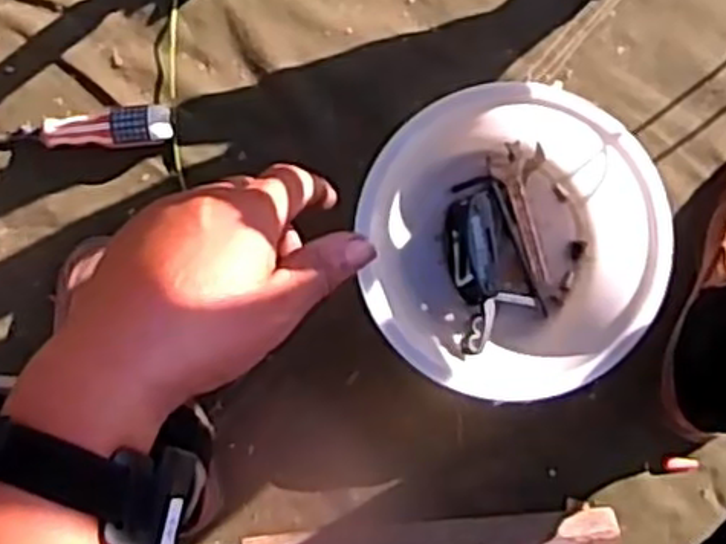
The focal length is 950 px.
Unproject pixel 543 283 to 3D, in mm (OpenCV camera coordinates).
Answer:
(158, 10, 841)

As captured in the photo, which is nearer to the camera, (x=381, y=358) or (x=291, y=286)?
(x=291, y=286)

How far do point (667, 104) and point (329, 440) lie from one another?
1.367 ft

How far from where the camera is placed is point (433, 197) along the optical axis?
81.2 centimetres

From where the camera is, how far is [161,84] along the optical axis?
2.698ft

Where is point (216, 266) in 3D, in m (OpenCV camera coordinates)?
(-0.060, -0.002, 0.384)

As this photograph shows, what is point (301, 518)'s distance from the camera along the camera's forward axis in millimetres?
848

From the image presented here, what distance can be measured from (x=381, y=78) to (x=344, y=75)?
33 mm

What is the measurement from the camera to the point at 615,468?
0.84 m

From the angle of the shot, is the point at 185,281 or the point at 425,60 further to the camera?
the point at 425,60

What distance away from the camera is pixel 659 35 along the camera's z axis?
828mm

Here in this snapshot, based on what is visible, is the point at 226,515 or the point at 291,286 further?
the point at 226,515

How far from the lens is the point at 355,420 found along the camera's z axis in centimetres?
83.6

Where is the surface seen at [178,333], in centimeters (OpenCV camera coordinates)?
(-7.2, 2.4, 36.7)

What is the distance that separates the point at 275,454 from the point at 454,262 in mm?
233

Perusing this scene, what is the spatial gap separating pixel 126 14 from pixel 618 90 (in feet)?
1.42

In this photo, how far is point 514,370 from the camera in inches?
30.90

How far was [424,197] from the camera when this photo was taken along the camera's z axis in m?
0.81

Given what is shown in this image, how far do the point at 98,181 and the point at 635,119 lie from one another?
0.47 meters

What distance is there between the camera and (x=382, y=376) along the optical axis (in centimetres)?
82.7

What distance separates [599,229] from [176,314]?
542 millimetres
